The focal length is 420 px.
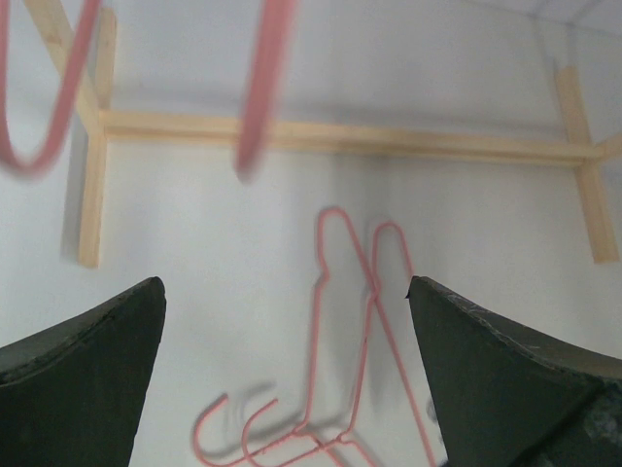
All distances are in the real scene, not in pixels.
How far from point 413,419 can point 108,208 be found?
37.6 cm

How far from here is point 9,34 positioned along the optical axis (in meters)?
0.42

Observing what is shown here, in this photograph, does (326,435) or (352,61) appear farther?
(352,61)

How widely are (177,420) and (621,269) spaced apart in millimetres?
564

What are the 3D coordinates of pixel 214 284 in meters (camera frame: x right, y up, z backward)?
(-0.097, -0.051, -0.414)

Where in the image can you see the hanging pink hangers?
[264,88]

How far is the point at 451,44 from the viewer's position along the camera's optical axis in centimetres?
57.1

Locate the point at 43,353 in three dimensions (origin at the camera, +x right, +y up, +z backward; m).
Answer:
(-0.052, -0.023, -0.078)

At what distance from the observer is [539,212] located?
0.54m

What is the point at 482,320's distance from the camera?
101mm

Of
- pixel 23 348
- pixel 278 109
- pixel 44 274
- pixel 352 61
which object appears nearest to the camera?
pixel 23 348

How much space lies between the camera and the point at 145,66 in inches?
17.65

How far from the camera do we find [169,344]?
1.277 feet

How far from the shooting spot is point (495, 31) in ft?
1.96

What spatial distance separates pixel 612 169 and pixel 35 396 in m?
0.70

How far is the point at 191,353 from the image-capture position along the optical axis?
39.2 cm

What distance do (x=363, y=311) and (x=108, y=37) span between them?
0.40 m

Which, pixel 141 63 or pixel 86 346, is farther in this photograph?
pixel 141 63
